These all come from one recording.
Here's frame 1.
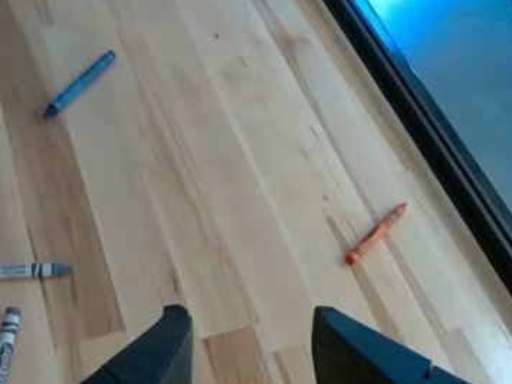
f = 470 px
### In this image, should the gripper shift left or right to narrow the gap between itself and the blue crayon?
Left.

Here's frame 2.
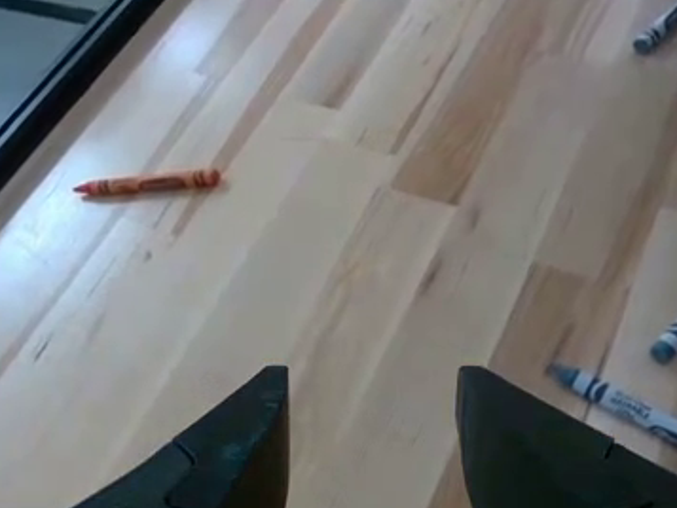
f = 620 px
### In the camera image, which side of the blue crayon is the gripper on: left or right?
Left.

